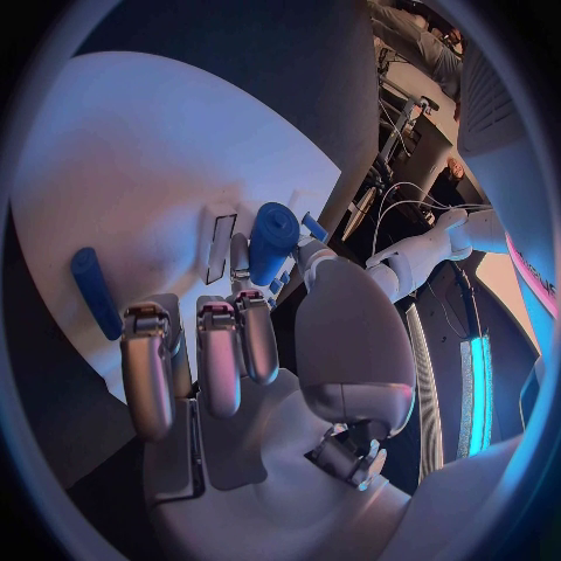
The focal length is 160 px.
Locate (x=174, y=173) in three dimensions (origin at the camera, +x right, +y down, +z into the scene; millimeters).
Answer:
(-55, -46, 67)

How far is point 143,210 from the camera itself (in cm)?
6.2

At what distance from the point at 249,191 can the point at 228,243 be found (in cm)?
4.0

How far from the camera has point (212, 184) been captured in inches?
3.57

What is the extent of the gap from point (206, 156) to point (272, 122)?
0.184ft

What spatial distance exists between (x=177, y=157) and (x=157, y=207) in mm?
25

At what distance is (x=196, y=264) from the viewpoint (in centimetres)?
12.2

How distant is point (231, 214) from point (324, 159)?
0.162 metres

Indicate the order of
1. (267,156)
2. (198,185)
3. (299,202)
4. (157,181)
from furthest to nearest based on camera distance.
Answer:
(299,202) → (267,156) → (198,185) → (157,181)

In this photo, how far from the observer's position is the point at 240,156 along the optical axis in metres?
0.094

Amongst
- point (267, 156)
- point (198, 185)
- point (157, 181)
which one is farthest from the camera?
point (267, 156)

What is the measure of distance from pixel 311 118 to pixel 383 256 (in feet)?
1.082

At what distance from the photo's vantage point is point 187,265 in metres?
0.114

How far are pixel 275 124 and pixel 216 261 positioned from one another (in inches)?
3.90

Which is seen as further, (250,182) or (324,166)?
(324,166)

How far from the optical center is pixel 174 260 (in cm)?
10.0

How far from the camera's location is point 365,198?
1419mm

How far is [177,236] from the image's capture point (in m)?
0.091

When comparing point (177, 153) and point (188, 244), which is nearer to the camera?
point (177, 153)

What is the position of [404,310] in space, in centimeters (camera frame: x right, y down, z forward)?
(234.3, 43.9, 228.9)

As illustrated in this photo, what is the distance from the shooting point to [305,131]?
0.129 m

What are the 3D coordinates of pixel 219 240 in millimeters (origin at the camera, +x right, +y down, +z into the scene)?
(-43, -24, 110)
